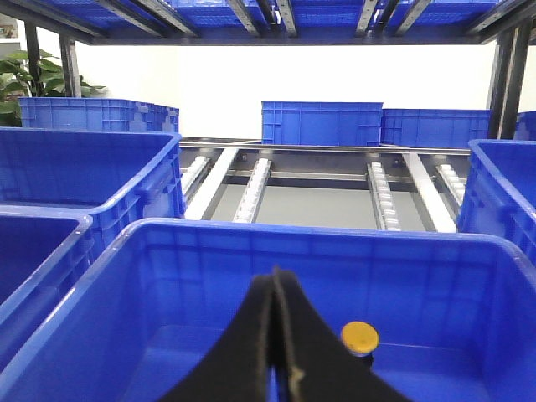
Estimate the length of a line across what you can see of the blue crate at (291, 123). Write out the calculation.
Actual size ≈ 41.6 cm
Edges: (262, 123), (380, 124)
Size in the image = √((380 − 262)² + (124 − 123)²) = 118 px
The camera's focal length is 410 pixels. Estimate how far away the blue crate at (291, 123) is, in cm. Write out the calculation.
Depth = focal length × actual size / size in the image = 410 × 41.6 / 118 = 144.5 cm
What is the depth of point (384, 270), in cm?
47.6
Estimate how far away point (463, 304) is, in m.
0.48
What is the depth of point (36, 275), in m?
0.40
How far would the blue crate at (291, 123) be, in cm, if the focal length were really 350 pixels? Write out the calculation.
Depth = focal length × actual size / size in the image = 350 × 41.6 / 118 = 123.4 cm
